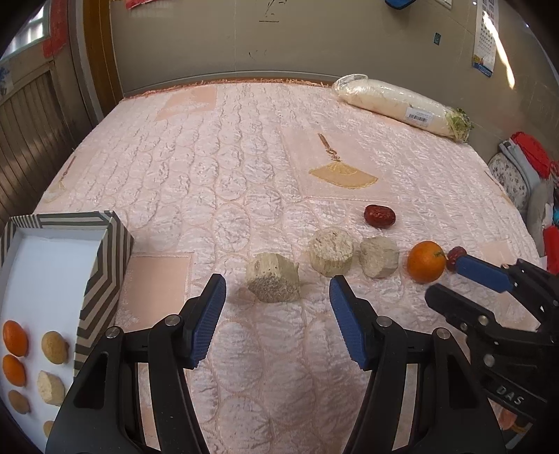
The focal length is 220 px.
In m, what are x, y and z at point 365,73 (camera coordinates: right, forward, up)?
(0.281, 0.503, 0.486)

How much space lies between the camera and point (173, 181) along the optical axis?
0.625 ft

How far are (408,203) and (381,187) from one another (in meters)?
0.035

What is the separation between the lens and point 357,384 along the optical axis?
9.9 cm

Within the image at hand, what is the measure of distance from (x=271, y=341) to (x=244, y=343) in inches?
0.65

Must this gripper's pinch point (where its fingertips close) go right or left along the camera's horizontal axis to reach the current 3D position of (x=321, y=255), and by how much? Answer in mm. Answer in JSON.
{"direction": "right", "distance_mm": 29}

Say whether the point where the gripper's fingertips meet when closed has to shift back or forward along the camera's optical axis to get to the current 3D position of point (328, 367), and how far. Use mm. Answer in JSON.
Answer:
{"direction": "back", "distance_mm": 23}

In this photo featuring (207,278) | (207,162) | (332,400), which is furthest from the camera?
(207,162)

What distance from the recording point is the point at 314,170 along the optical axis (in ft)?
0.693

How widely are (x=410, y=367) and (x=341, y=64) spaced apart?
2.313 ft

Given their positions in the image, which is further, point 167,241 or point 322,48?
point 322,48

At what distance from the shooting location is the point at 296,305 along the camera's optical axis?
13.1cm

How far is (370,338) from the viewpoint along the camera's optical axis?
0.221 feet

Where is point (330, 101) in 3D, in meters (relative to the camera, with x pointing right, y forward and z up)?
(0.102, 0.346, 0.239)

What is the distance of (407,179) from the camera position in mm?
220

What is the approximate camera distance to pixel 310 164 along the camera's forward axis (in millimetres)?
218

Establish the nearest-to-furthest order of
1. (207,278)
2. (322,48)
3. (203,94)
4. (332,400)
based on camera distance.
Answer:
1. (332,400)
2. (207,278)
3. (203,94)
4. (322,48)

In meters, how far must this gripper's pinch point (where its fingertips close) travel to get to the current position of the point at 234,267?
0.032

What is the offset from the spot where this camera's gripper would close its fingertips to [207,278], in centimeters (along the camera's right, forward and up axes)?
(-4.6, 0.6, 0.1)

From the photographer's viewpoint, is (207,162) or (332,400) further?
(207,162)

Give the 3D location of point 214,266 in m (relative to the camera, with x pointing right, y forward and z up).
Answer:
(-0.043, 0.142, -0.026)

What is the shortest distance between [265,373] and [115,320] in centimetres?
10.7

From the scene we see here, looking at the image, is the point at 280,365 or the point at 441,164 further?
the point at 441,164

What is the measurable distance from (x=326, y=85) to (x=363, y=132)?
224 millimetres

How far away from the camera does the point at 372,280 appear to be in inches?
5.65

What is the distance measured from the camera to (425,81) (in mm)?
493

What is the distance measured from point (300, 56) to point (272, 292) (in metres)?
0.632
